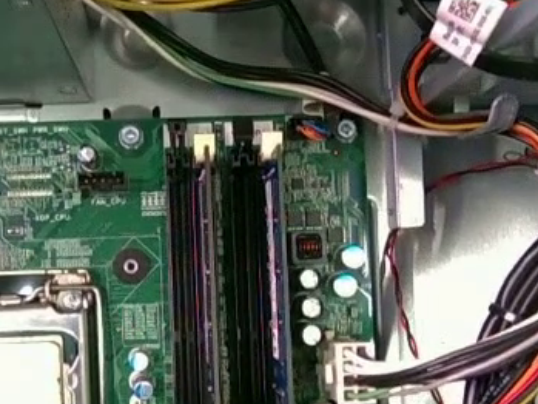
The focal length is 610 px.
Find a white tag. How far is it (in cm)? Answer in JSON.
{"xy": [463, 13], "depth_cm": 13.6}
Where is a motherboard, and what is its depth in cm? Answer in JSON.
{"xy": [117, 208], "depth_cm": 20.5}
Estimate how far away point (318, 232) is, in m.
0.205
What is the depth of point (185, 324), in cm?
20.0
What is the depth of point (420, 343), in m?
0.221
